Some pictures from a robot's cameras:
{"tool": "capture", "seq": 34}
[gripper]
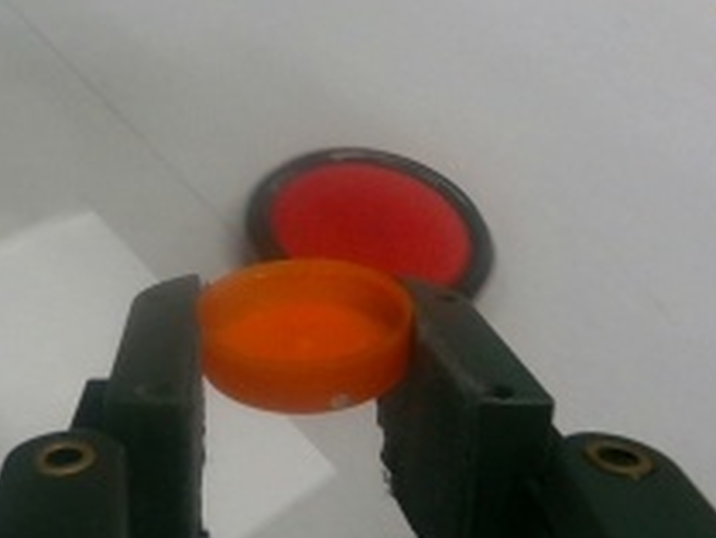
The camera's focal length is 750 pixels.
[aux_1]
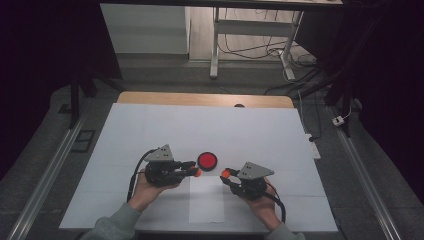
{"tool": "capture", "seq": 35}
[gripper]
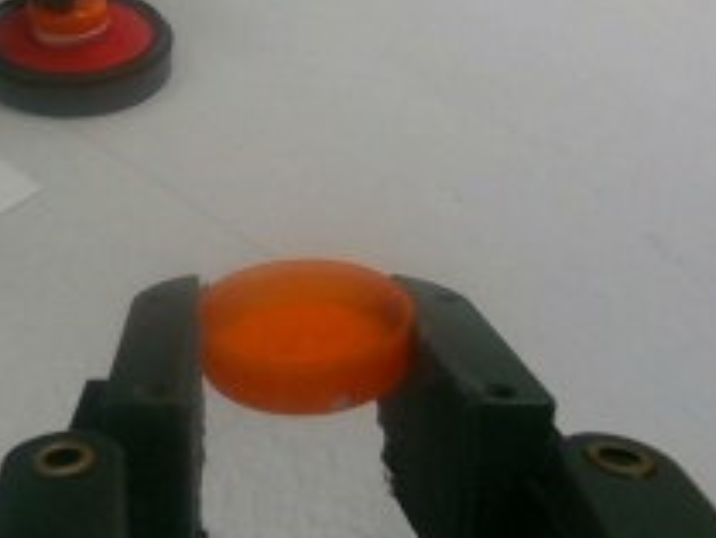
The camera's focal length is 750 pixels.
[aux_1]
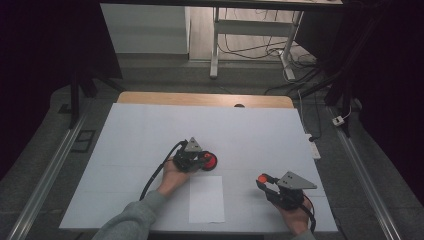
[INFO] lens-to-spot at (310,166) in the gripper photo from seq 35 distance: 234 mm
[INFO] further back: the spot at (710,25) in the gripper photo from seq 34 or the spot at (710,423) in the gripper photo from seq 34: the spot at (710,25) in the gripper photo from seq 34
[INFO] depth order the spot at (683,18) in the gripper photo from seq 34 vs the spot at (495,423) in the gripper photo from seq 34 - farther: the spot at (683,18) in the gripper photo from seq 34
